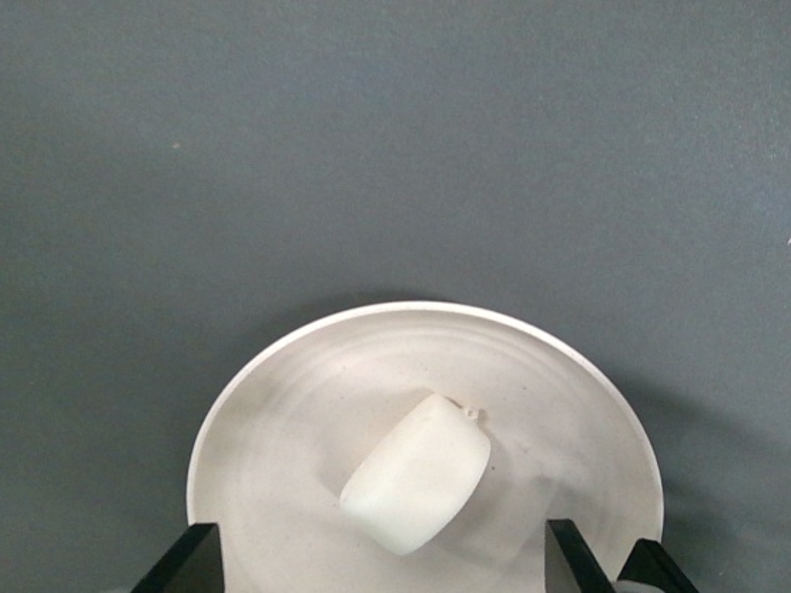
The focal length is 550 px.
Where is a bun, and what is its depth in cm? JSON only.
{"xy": [416, 491], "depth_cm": 22.0}
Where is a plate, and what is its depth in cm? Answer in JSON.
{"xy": [274, 428], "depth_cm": 23.2}
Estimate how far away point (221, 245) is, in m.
0.225
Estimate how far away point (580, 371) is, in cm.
21.0
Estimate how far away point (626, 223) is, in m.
0.214
